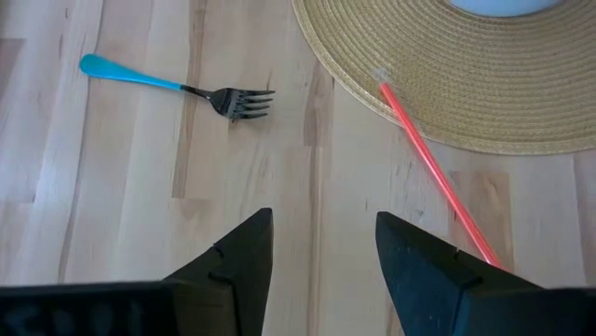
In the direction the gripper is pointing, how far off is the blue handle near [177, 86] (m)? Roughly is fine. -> 0.17 m
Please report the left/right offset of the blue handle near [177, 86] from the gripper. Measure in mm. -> 118 mm left
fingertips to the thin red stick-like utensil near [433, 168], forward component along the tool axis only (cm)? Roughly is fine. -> 11 cm
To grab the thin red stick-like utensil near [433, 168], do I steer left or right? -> right
